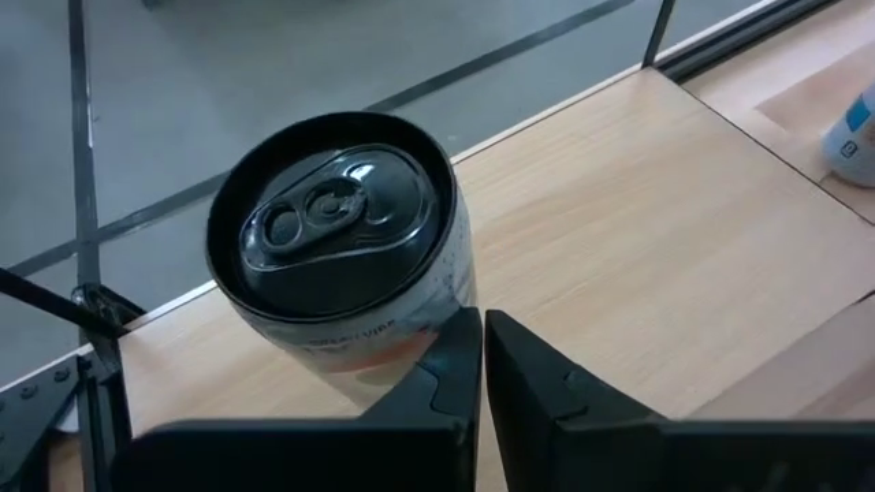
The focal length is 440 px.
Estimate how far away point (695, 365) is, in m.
0.215
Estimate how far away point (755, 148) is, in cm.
27.6
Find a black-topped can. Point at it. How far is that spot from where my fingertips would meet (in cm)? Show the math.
Where the fingertips would meet: at (482, 327), depth ≈ 11.0 cm
Black-topped can: at (334, 260), depth ≈ 10.1 cm
Forward = object depth − fingertip depth = 10.1 − 11.0 = -0.9 cm
Right of the fingertips ≈ -3.5 cm
Down from the fingertips ≈ -1.7 cm
Straight-line distance = √(forward² + right² + down²) = √((-0.9)² + (-3.5)² + (-1.7)²) = 4.0 cm
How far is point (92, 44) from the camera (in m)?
2.097
